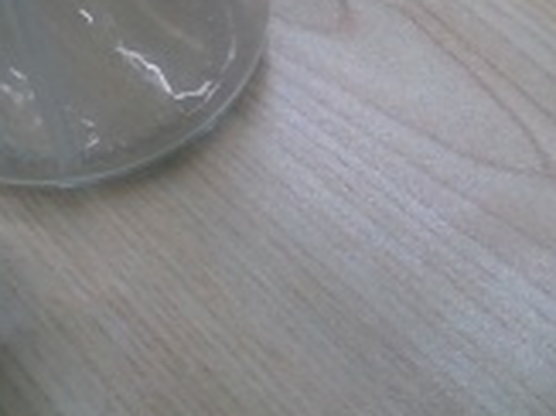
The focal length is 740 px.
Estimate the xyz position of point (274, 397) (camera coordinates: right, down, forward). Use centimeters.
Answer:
(-0.1, 2.4, 9.5)

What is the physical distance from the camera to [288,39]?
0.121m

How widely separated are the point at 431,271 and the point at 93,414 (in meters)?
0.048

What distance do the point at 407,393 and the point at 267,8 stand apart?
0.064 meters

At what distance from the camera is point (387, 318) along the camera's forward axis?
10.0 cm

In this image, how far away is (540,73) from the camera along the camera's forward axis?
4.68 inches

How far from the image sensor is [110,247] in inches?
4.07

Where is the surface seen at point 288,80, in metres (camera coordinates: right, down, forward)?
(0.001, -0.020, 0.117)

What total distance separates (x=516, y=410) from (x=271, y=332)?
3.2 centimetres

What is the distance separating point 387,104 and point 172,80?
3.3 centimetres

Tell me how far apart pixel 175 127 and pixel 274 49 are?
0.072 ft

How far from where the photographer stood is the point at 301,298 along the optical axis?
101mm

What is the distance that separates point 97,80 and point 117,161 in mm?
12

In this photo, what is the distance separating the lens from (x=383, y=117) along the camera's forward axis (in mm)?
114

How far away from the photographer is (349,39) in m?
0.121

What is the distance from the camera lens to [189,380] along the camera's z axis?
95 mm

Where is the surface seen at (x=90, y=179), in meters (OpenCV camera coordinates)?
(-0.027, -0.004, 0.105)

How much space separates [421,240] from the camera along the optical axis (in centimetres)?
10.5
